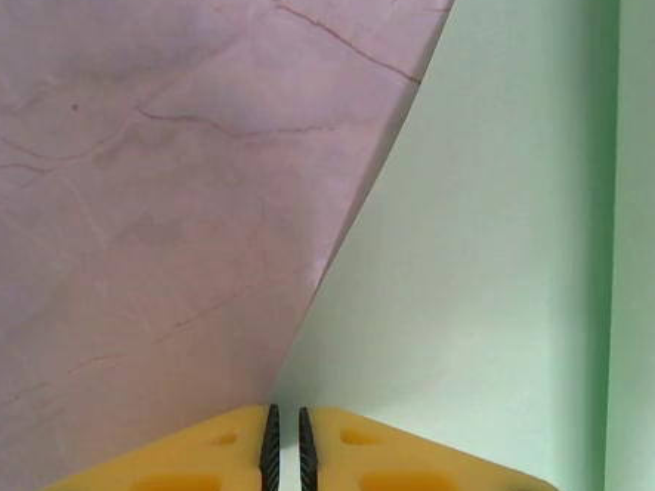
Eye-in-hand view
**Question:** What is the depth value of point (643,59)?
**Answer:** Approximately 9.7cm.

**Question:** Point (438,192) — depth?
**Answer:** Approximately 9.0cm.

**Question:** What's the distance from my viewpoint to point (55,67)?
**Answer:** Approximately 6.3cm.

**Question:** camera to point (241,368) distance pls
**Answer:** Approximately 8.8cm.

